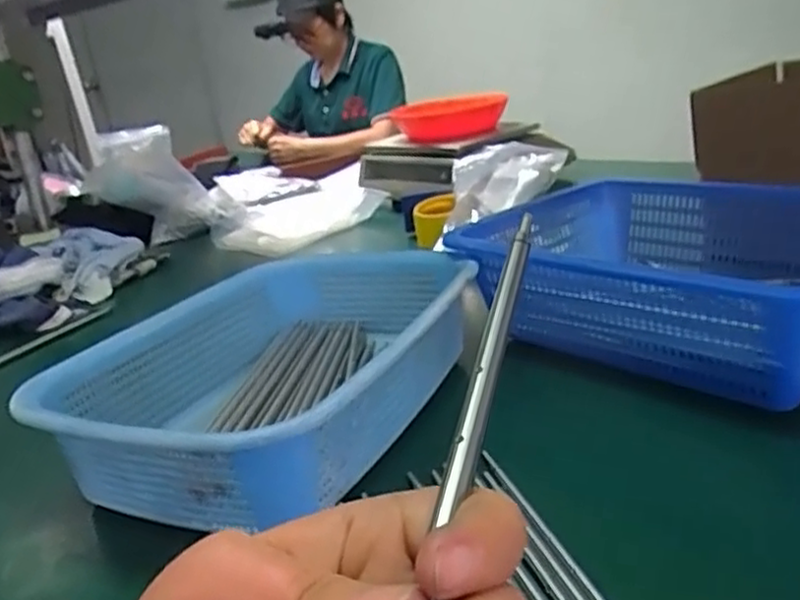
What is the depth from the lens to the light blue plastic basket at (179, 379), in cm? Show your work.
Opposite edges: (70, 472), (477, 270)
Physical size parallel to the image plane ≈ 35.9 cm
Apparent size = √((477 - 70)² + (472 - 270)²) = 454 px
Focal length ≈ 720 px
Distance = focal length · physical size / apparent size = 720 · 35.9 / 454 = 56.9 cm
